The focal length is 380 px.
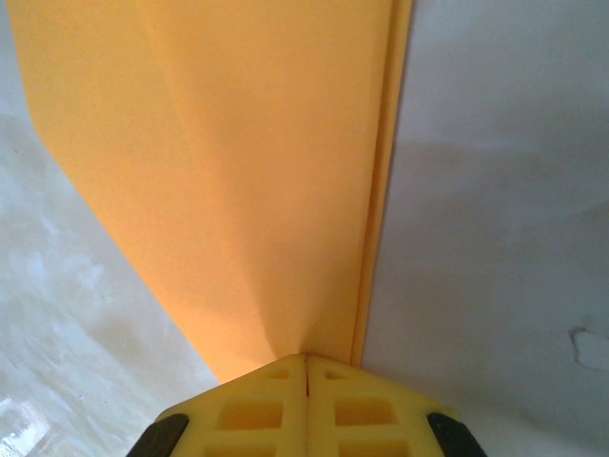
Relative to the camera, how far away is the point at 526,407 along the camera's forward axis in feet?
0.235

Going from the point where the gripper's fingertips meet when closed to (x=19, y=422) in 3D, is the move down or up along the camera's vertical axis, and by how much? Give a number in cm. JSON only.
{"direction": "down", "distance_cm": 6.4}

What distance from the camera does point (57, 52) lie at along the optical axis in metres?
0.087

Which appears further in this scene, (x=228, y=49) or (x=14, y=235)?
(x=14, y=235)

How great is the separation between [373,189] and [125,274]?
0.080 metres

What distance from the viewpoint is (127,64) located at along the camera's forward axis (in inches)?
3.16

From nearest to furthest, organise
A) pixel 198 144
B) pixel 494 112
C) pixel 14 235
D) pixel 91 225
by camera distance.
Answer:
pixel 494 112
pixel 198 144
pixel 91 225
pixel 14 235

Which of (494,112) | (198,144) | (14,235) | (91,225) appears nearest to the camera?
(494,112)

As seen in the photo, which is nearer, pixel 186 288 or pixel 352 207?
pixel 352 207

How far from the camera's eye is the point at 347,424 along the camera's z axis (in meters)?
0.072

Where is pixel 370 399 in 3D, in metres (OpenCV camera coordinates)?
(0.013, 0.032, 0.071)

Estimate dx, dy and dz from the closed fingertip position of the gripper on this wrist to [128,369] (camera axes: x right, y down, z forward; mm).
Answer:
(-61, 12, 35)

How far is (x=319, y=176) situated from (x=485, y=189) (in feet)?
0.095

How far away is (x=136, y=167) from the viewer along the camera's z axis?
0.296 feet

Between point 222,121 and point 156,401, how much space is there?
0.335ft

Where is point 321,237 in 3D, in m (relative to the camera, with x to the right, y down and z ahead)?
(0.003, 0.001, 0.075)

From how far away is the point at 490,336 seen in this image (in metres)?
0.070

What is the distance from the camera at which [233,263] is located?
0.088 metres

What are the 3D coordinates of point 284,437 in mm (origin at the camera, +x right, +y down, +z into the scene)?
(-3, 32, 58)

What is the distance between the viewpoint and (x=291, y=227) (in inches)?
3.04

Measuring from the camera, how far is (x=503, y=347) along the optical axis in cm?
7.0

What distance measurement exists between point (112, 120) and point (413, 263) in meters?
0.076

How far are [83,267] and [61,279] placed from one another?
16mm

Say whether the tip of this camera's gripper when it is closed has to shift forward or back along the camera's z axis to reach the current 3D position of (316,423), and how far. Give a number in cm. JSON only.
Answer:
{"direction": "back", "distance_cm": 3.2}

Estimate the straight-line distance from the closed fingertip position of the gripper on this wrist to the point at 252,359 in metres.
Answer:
0.015

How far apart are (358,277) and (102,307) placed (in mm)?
91

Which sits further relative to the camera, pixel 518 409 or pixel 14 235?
pixel 14 235
